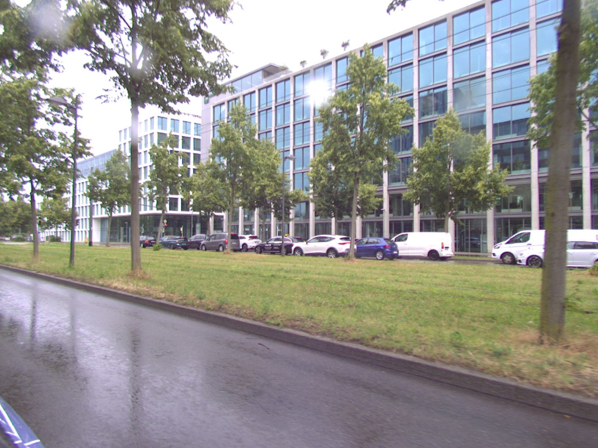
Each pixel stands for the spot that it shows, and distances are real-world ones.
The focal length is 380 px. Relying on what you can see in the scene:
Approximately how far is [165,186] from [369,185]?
19.8m

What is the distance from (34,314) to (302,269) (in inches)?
488

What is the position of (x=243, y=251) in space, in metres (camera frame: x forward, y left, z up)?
(37.22, 5.43, -2.61)

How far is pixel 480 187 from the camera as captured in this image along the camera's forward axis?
25.4 meters

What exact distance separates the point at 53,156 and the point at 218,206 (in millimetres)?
30566

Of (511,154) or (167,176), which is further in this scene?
(511,154)

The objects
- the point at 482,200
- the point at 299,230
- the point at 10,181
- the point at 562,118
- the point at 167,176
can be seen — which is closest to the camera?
the point at 562,118

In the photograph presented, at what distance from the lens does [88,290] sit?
949 centimetres

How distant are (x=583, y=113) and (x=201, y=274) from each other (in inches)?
463

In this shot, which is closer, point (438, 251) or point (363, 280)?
point (363, 280)

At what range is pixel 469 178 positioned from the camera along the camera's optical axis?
2599cm

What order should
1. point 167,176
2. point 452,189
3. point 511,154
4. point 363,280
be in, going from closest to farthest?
point 363,280 → point 452,189 → point 167,176 → point 511,154

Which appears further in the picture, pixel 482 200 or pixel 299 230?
pixel 299 230

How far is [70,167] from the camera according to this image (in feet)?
56.9

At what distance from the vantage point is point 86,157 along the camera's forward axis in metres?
17.0

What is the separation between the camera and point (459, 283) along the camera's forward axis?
34.6 feet

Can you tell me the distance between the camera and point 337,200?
34.5 m

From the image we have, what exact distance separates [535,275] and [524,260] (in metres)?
6.33

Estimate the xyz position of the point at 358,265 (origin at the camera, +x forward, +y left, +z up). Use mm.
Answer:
(18511, -2961, -1983)

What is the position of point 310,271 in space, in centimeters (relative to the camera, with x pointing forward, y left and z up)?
(1467, -44, -181)

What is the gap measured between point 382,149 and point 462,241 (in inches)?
1054

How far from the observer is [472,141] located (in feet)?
87.2

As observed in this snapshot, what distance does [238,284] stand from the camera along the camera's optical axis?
35.6 ft
